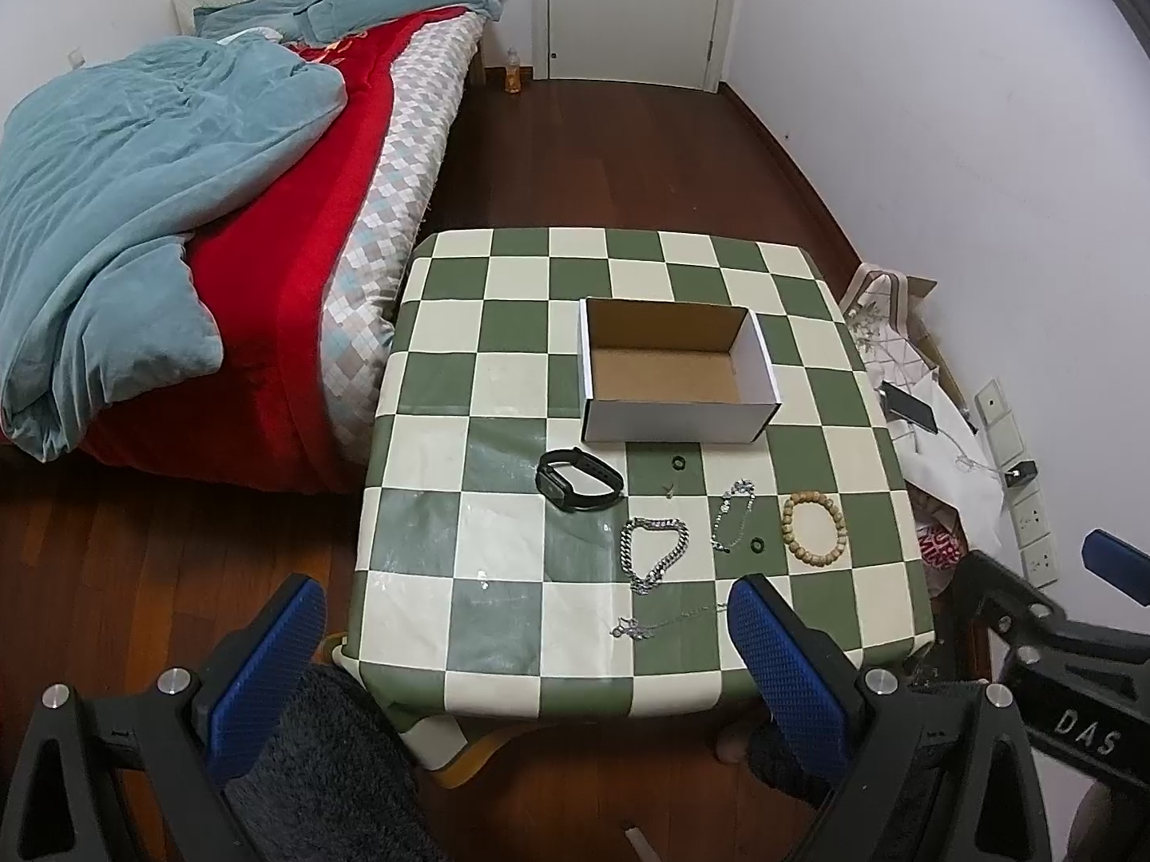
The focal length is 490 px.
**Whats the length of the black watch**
close to 7.7 centimetres

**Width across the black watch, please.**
Somewhere near 5.4 centimetres.

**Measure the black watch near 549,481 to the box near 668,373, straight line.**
It's about 18.1 centimetres.

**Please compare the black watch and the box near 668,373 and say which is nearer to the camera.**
The closer one is the black watch.

